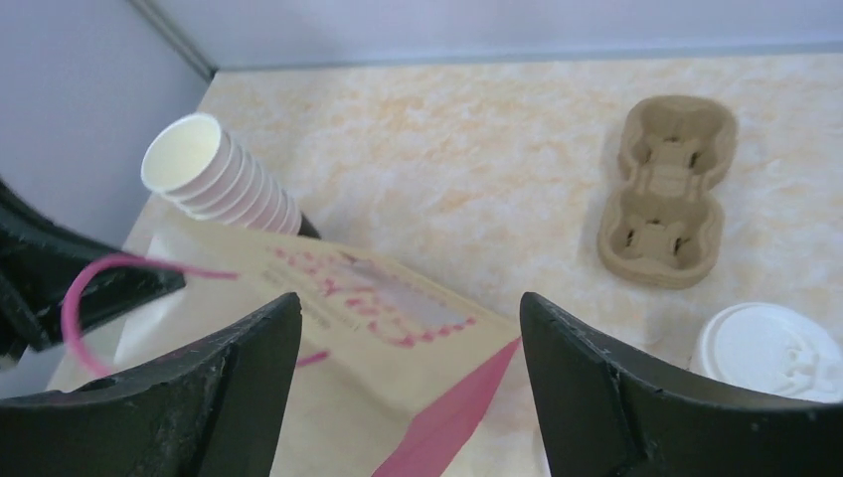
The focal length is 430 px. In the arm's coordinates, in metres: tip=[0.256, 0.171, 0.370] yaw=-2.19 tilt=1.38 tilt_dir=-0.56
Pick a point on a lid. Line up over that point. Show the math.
Lid: pixel (764, 352)
Going straight down, the gripper lands at: (512, 419)
Offset right in the image ≈ 0.198 m
Offset up in the image ≈ 0.026 m
Image right, in the arm's axes = (cos(yaw), sin(yaw)) = (cos(-2.19), sin(-2.19)) = (-0.580, -0.814)
Image up, in the arm's axes = (-sin(yaw), cos(yaw)) = (0.814, -0.580)
Move = offset right * image right + offset up * image up = 0.198 * (-0.580, -0.814) + 0.026 * (0.814, -0.580) = (-0.094, -0.176) m
New position = tip + move = (0.256, 0.171) + (-0.094, -0.176) = (0.162, -0.005) m
Distance to move = sqrt((-0.094)^2 + (-0.176)^2) = 0.200 m
Lined up before moving (within 0.02 m)? 0.200 >= 0.02, so no
